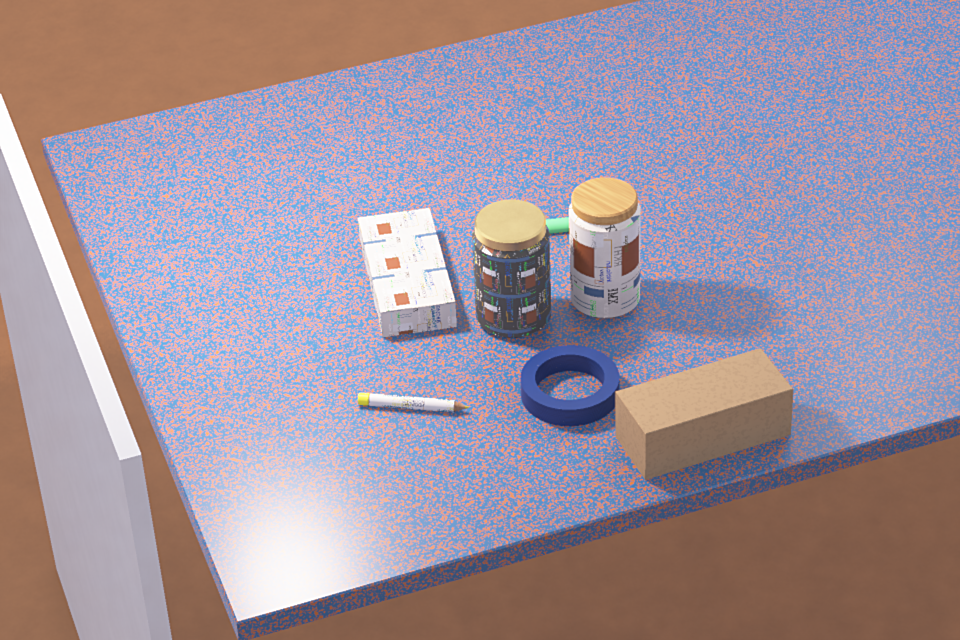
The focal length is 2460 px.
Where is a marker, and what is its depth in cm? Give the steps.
Pixel: (410, 402)
Opposite edges: (358, 398), (468, 407)
Size in pixels = √((468 - 358)² + (407 - 398)²) = 110 px
Physical size ≈ 12.1 cm
Depth = focal length × physical size / size in pixels = 2460 × 12.1 / 110 = 270.6 cm
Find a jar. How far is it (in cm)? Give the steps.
Pixel: (604, 247)
Opposite edges: (605, 178), (605, 318)
Size in pixels = 318 - 178 = 140 px
Physical size ≈ 16.0 cm
Depth = focal length × physical size / size in pixels = 2460 × 16.0 / 140 = 281.1 cm
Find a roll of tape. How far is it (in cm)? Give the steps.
Pixel: (569, 408)
Opposite edges: (520, 385), (618, 385)
Size in pixels = 618 - 520 = 98 px
Physical size ≈ 10.6 cm
Depth = focal length × physical size / size in pixels = 2460 × 10.6 / 98 = 266.1 cm
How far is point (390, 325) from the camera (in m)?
2.768
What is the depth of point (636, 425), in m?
2.558
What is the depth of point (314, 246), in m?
2.914
